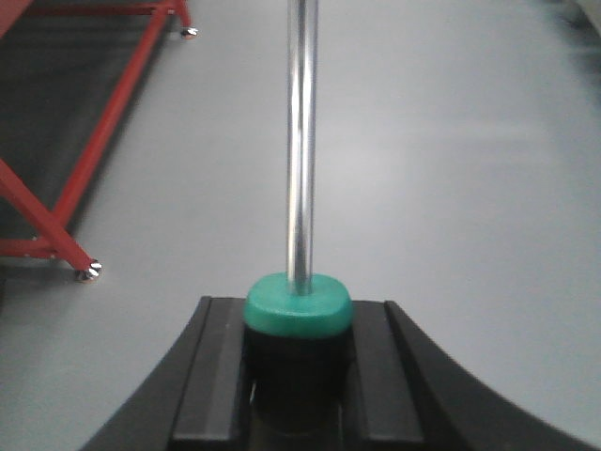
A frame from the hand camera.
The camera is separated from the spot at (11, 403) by 4 ft.
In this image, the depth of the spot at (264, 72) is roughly 6 ft.
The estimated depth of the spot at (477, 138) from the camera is 6 ft.
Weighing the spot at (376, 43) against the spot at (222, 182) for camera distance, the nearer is the spot at (222, 182).
